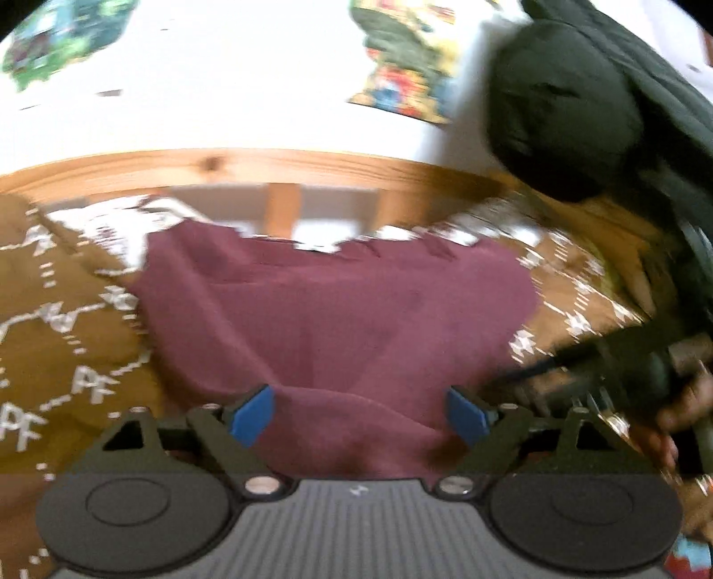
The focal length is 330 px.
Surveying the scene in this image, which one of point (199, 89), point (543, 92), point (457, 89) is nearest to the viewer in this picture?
point (543, 92)

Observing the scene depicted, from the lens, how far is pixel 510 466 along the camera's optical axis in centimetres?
6.5

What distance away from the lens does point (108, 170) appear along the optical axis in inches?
11.83

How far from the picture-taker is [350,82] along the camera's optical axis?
1.511ft

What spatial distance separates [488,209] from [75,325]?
0.594 meters

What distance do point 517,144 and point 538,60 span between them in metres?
0.135

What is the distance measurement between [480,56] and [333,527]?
79.3cm

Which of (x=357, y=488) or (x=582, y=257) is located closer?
(x=357, y=488)

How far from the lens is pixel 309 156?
43.3cm

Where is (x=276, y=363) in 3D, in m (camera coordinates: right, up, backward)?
(-0.066, -0.043, -0.252)

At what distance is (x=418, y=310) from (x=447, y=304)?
3.6cm

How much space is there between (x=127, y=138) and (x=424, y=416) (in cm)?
51.4

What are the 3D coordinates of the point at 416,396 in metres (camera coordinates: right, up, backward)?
(0.046, -0.073, -0.268)

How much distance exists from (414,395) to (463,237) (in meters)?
0.324

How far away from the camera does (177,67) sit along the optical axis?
32.3cm

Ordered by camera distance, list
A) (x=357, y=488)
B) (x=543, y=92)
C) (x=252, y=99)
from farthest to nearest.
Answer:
(x=252, y=99) → (x=543, y=92) → (x=357, y=488)

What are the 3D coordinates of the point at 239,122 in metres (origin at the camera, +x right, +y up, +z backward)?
(-0.181, 0.278, -0.415)

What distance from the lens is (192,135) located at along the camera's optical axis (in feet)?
1.275

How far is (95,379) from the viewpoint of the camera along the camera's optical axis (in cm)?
18.1

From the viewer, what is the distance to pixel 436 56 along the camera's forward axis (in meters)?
0.490

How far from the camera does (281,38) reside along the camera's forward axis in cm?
37.0

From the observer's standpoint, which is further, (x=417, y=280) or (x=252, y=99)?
(x=252, y=99)

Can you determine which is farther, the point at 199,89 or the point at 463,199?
the point at 463,199
